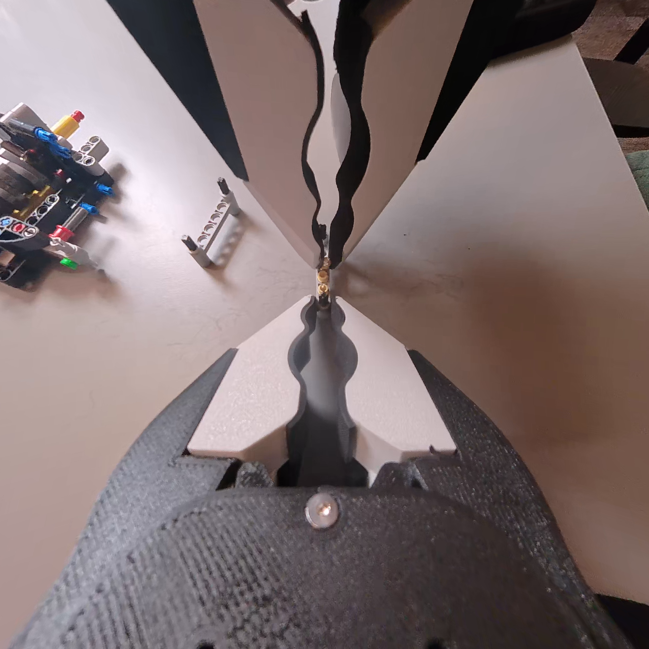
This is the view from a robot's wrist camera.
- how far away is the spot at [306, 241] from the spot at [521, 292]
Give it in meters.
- 0.132 meters.
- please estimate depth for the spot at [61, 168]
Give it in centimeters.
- 17.0 centimeters.
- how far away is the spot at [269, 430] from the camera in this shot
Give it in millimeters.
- 68 millimeters.
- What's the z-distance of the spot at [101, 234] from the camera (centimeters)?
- 16.9 centimeters.
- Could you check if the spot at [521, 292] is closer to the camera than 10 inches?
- Yes.
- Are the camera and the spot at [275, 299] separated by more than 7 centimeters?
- Yes.
